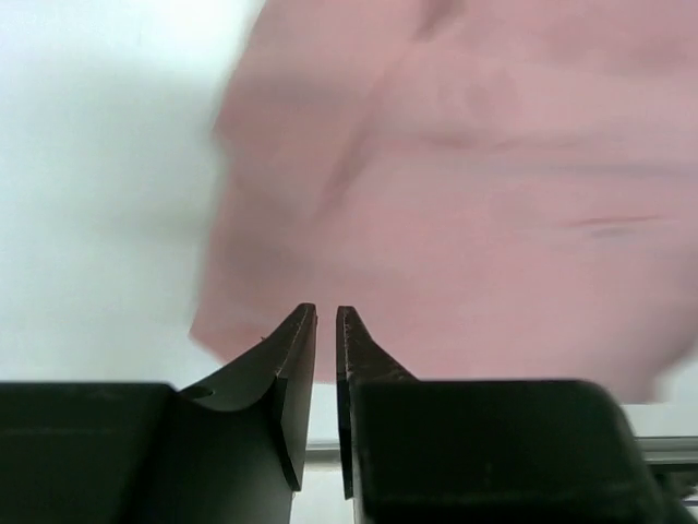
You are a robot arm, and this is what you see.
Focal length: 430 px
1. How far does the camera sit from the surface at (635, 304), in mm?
339
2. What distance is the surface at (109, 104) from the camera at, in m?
0.21
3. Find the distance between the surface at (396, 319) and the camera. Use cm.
31
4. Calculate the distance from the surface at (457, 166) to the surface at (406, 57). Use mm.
71
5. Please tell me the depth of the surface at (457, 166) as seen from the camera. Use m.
0.26
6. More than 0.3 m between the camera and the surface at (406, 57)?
no
